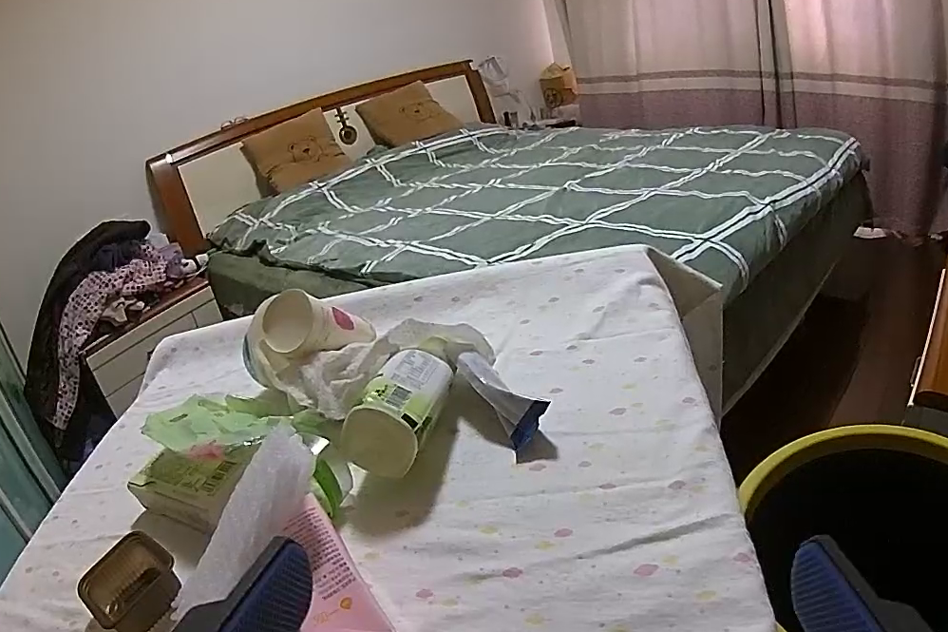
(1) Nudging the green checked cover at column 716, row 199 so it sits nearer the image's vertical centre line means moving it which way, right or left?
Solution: Left.
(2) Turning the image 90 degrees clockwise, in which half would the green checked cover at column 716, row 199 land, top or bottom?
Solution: Bottom.
